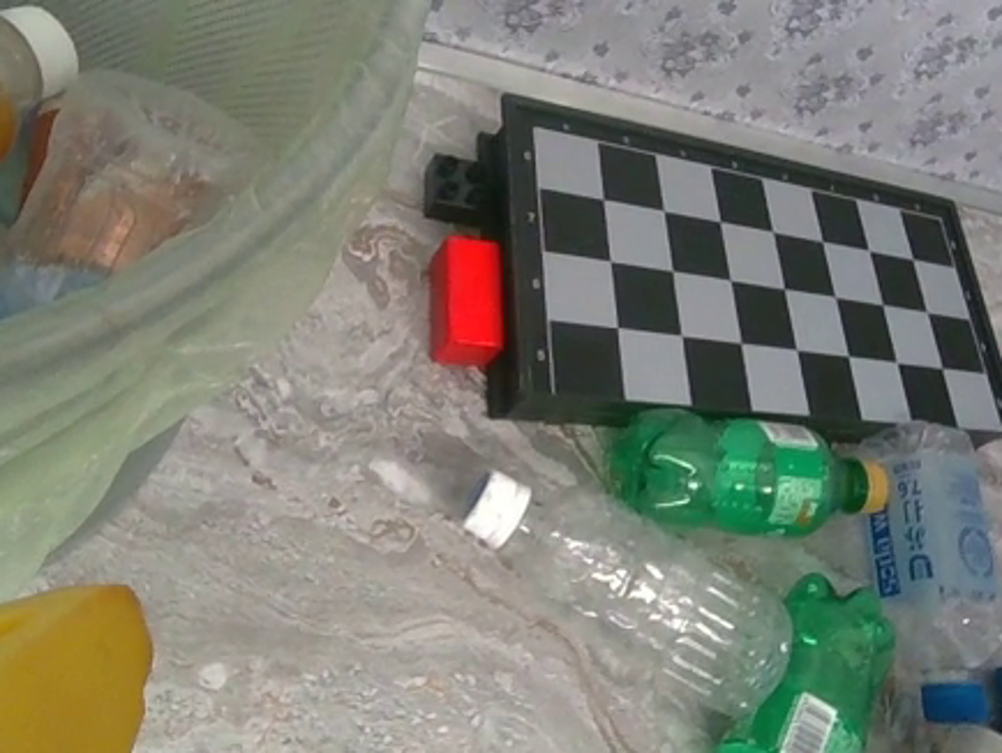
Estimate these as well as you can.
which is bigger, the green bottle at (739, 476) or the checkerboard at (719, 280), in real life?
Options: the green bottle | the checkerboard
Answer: the checkerboard
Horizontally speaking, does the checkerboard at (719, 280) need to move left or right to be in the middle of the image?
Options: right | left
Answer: left
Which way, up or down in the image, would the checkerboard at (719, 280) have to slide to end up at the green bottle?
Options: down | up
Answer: down
